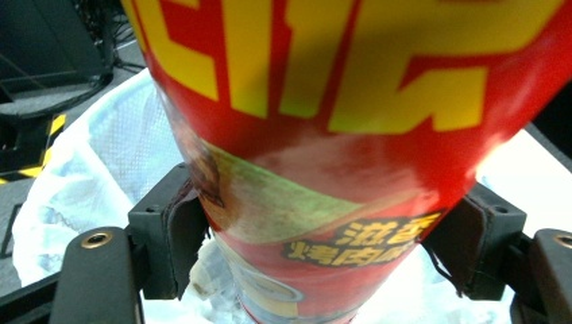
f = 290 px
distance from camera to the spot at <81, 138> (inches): 6.1
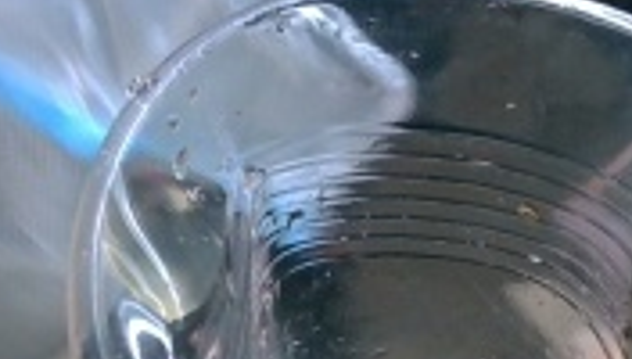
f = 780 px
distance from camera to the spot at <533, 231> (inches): 5.3
